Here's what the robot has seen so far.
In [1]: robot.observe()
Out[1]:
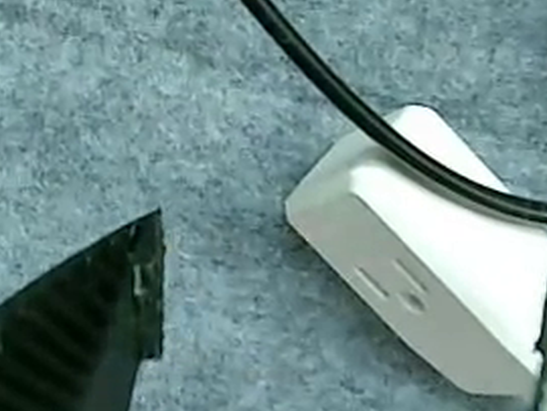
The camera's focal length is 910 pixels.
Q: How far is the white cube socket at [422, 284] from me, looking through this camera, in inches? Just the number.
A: 6.2
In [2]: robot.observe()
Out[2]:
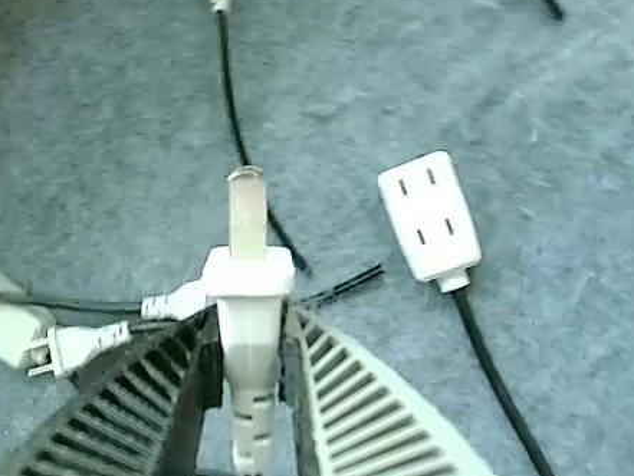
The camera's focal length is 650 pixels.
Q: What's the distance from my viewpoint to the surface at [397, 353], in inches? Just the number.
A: 11.4
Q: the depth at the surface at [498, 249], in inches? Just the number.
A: 11.1
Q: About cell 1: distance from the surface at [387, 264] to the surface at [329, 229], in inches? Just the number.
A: 0.5
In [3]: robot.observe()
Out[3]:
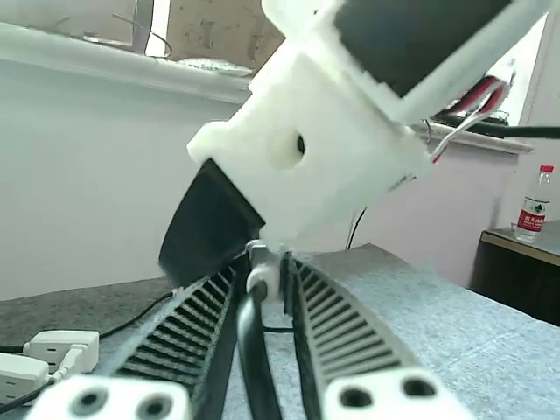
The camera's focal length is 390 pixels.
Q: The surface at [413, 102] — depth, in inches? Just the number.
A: 3.6
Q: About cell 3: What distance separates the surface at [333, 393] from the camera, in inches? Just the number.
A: 2.9
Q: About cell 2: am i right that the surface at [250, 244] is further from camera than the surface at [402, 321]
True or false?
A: false
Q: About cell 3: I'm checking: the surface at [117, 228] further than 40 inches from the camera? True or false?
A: false
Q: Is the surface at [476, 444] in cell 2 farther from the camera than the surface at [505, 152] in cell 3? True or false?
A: false
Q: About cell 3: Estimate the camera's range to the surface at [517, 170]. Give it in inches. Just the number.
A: 44.0
